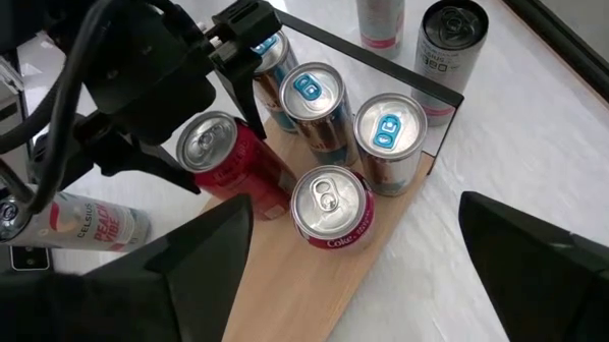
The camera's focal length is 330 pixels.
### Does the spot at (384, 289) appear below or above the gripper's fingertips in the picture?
Below.

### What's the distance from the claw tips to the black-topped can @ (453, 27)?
239 millimeters.

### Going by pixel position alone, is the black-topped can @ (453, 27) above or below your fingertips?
Above.

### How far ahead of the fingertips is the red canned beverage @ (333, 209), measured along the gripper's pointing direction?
113 millimeters.

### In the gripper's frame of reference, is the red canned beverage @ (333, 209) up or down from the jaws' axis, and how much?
61 millimeters down.

